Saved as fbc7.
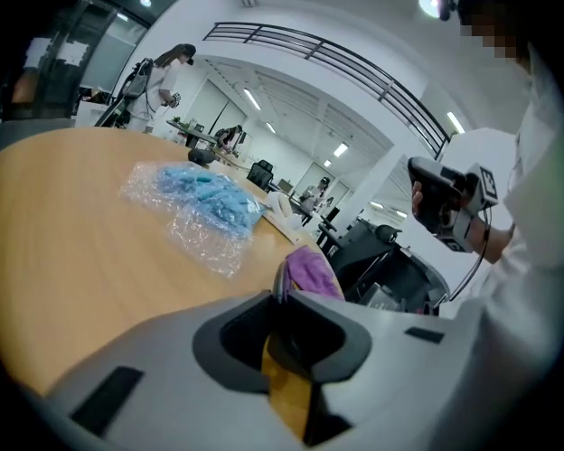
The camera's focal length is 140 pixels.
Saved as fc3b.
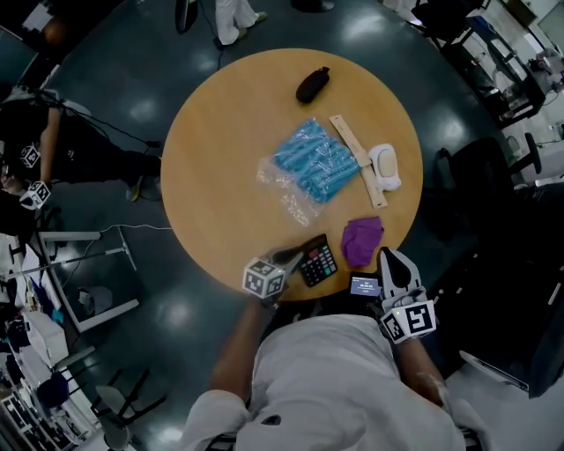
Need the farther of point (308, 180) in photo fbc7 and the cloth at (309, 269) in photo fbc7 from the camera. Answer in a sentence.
The more distant is point (308, 180) in photo fbc7.

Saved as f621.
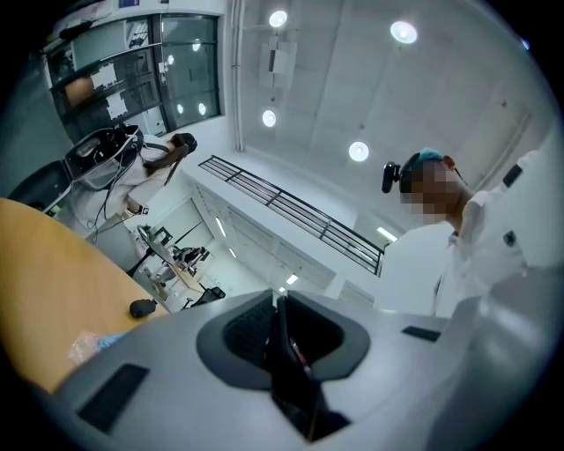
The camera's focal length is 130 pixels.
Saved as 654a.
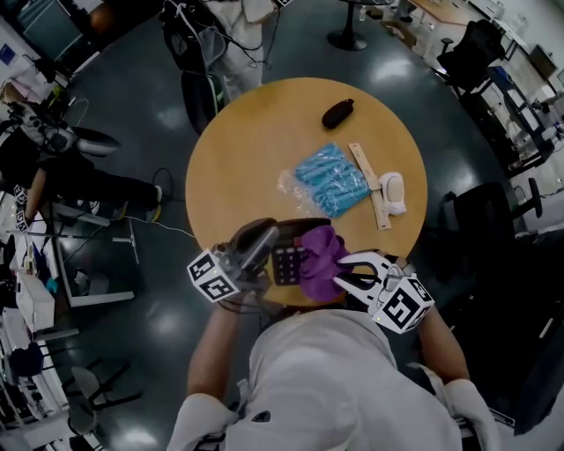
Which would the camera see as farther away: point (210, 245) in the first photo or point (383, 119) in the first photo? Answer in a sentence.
Point (383, 119) in the first photo, it's more distant.

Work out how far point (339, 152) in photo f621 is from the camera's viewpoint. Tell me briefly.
Close to 3.45 m.

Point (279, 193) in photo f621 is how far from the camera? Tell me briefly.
Roughly 3.54 m.

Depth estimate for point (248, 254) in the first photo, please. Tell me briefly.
Maybe 0.25 m.

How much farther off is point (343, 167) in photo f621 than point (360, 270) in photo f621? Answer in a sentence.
Point (343, 167) in photo f621 is farther by 1.21 m.

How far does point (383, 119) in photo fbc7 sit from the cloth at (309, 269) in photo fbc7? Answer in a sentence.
My estimate is 2.72 m.

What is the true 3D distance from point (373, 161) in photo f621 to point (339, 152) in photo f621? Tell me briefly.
Somewhere around 0.99 m.

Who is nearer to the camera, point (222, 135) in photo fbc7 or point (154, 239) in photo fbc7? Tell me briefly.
Point (154, 239) in photo fbc7, I think.

